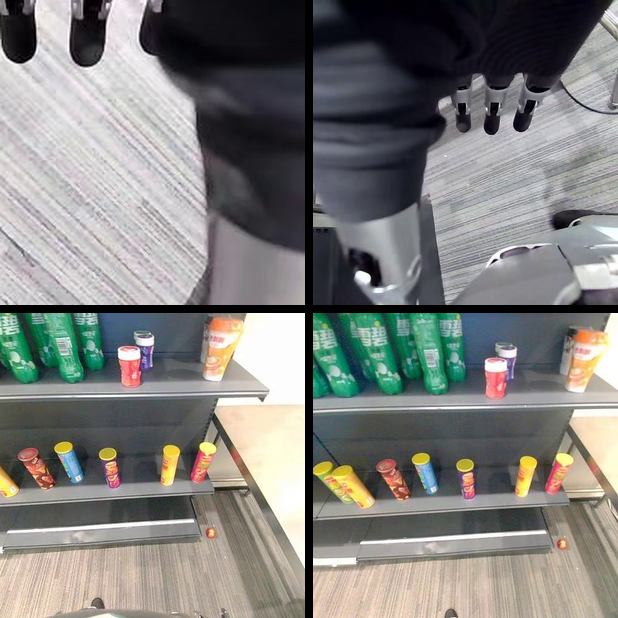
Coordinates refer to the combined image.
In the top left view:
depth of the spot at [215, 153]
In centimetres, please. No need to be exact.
7 centimetres, roughly.
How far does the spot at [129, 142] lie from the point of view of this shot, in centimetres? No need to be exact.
That's 71 centimetres.
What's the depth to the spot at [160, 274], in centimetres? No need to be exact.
Maybe 69 centimetres.
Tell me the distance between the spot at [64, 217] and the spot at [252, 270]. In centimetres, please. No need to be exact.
~58 centimetres
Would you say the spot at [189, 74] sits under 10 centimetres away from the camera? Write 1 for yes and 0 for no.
1
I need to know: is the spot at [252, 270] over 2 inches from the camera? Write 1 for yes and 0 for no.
1
